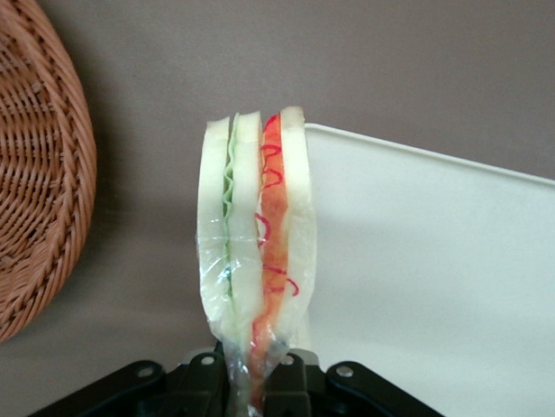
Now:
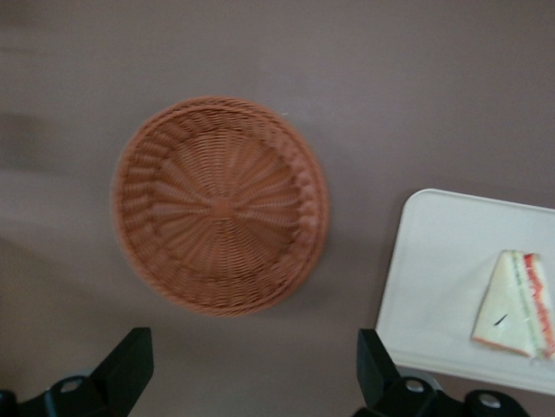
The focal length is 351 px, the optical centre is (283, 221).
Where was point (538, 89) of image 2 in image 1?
out of view
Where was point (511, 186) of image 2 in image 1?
[440, 130]
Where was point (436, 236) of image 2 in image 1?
[321, 211]
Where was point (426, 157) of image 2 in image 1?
[305, 69]
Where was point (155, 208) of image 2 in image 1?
out of view
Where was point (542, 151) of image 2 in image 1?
[488, 72]
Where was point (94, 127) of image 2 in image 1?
out of view
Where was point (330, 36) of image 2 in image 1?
out of view
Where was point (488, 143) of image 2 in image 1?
[408, 51]
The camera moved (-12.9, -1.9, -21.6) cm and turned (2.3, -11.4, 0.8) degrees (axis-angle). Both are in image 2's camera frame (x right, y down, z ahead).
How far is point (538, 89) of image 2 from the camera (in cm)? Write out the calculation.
Match in image 1: out of view, so can't triangulate
Depth by eye: about 45.2 cm
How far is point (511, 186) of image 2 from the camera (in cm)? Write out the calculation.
Match in image 1: (440, 130)
Lens distortion: small
With the camera's turn undone = (440, 130) rotated by (-2.3, 11.4, -0.8) degrees = (530, 132)
Parallax in y = 132 - 186 = -54 px
Pixels from centre = 132 - 221 = -89 px
Depth = (focal length * move down - pixels from centre * move ahead) / parallax = (351 * (-1.9) - (-89) * (-21.6)) / (-54) = (-666.9 - 1922.4) / (-54) = -2589.3 / (-54) = 48.0 cm
